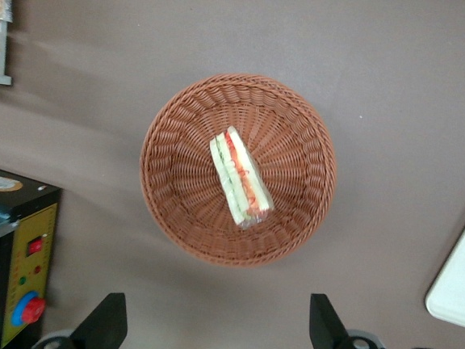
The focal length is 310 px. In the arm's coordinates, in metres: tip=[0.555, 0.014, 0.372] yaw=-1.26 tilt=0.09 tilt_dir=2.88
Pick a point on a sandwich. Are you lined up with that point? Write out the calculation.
Sandwich: at (240, 180)
Spot straight below the gripper: (243, 190)
Offset right in the image ≈ -0.004 m
Offset up in the image ≈ 0.012 m
Image right, in the arm's axes = (cos(yaw), sin(yaw)) = (cos(-1.26), sin(-1.26)) = (0.306, -0.952)
Image up, in the arm's axes = (-sin(yaw), cos(yaw)) = (0.952, 0.306)
Move = offset right × image right + offset up × image up = -0.004 × (0.306, -0.952) + 0.012 × (0.952, 0.306) = (0.010, 0.007) m
Goal = tip + move = (0.555, 0.014) + (0.010, 0.007) = (0.565, 0.021) m
Length of the move = √(0.010² + 0.007²) = 0.012 m
Lined up (within 0.02 m)? 0.012 < 0.02, so yes
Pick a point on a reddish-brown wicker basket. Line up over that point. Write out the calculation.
Reddish-brown wicker basket: at (169, 161)
Spot straight below the gripper: (243, 190)
Offset right in the image ≈ -0.123 m
Offset up in the image ≈ 0.027 m
Image right, in the arm's axes = (cos(yaw), sin(yaw)) = (cos(-1.26), sin(-1.26)) = (0.306, -0.952)
Image up, in the arm's axes = (-sin(yaw), cos(yaw)) = (0.952, 0.306)
Move = offset right × image right + offset up × image up = -0.123 × (0.306, -0.952) + 0.027 × (0.952, 0.306) = (-0.012, 0.125) m
Goal = tip + move = (0.555, 0.014) + (-0.012, 0.125) = (0.543, 0.139) m
Length of the move = √((-0.012)² + 0.125²) = 0.126 m
Lined up before moving (within 0.02 m)? 0.126 ≥ 0.02, so no
